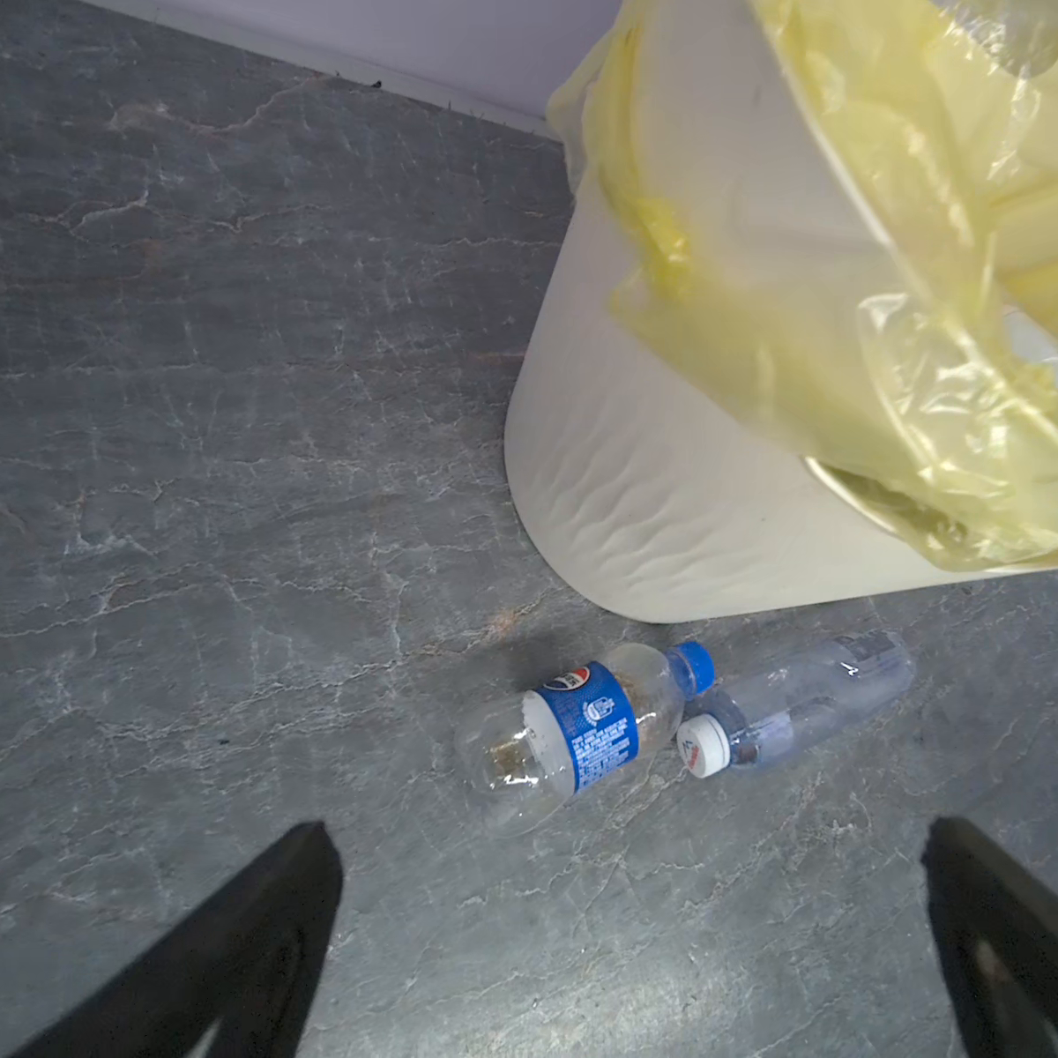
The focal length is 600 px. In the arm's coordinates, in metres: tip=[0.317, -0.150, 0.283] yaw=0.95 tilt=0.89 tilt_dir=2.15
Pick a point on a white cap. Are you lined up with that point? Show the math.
White cap: at (704, 747)
Going straight down, the gripper lands at: (414, 784)
Error right in the image: about 0.158 m
Error up in the image: about 0.017 m
Image right, in the arm's axes = (cos(yaw), sin(yaw)) = (cos(0.95), sin(0.95)) = (0.582, 0.813)
Image up, in the arm's axes = (-sin(yaw), cos(yaw)) = (-0.813, 0.582)
Move = error right * image right + error up * image up = 0.158 * (0.582, 0.813) + 0.017 * (-0.813, 0.582) = (0.078, 0.138) m
Goal = tip + move = (0.317, -0.150) + (0.078, 0.138) = (0.395, -0.012) m
Distance to move = sqrt(0.078^2 + 0.138^2) = 0.159 m
Lined up (within 0.02 m)? 0.159 >= 0.02, so no
